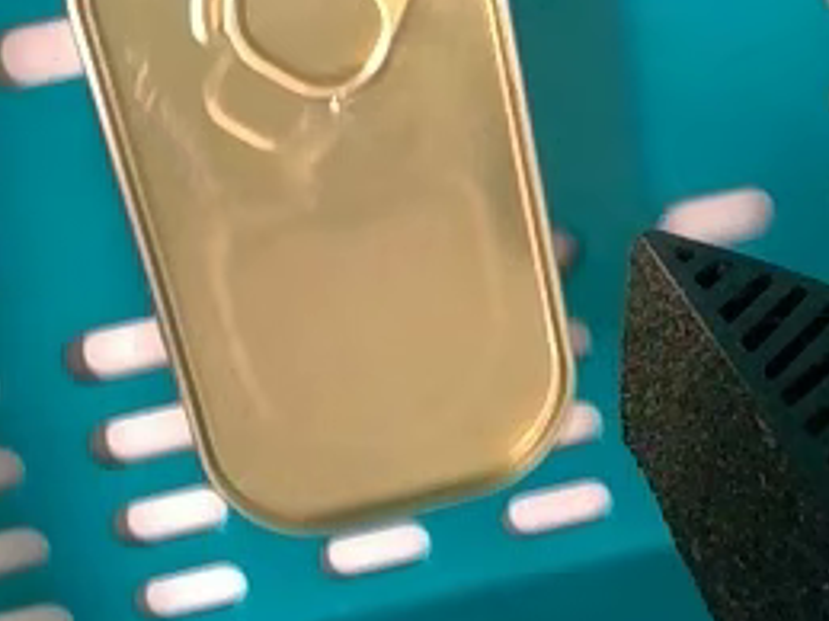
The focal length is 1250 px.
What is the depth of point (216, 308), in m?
0.17
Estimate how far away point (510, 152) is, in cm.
16.7
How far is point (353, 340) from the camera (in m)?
0.17
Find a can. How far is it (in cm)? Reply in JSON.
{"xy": [334, 187], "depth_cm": 16.7}
